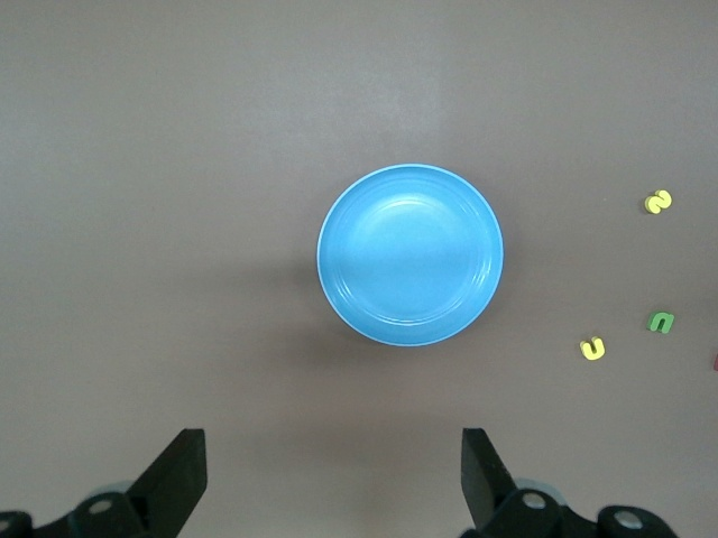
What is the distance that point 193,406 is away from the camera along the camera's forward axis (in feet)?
1.69

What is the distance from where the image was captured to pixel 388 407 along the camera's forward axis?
0.52 meters

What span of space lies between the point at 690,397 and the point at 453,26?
1.675 feet

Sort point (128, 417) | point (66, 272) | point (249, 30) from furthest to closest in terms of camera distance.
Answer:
point (128, 417) > point (66, 272) > point (249, 30)

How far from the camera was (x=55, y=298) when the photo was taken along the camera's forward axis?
0.49 meters

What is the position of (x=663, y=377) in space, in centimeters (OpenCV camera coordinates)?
(36.1, 12.4, 51.7)

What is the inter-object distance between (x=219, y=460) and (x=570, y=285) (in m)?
0.47

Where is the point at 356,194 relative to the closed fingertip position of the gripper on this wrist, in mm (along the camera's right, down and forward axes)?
(4, -146, 292)

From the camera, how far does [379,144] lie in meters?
0.46

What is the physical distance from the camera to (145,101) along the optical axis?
445 mm

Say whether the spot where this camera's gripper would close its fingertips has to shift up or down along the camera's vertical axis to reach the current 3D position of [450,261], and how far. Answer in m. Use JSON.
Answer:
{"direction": "up", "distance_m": 0.076}

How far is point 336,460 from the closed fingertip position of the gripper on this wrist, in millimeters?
404

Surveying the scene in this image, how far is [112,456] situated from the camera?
52.8 centimetres

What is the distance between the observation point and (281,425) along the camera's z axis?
1.710 feet

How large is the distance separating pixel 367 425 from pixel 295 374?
107 mm

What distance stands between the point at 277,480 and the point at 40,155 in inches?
17.94

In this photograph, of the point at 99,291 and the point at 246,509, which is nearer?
the point at 99,291

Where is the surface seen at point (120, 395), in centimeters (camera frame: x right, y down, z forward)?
(-28.7, 14.4, 51.2)

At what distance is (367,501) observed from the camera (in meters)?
0.55

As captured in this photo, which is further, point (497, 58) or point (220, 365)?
point (220, 365)

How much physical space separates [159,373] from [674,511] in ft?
2.19

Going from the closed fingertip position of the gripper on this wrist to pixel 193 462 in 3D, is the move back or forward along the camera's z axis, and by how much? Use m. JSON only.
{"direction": "back", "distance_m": 0.024}

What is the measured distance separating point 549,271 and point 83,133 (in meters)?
0.52

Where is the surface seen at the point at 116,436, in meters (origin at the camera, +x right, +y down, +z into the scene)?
(-0.299, 0.198, 0.523)

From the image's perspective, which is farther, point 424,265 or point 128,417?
point 128,417

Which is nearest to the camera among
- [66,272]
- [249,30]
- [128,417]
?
[249,30]

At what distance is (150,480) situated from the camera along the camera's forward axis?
0.12m
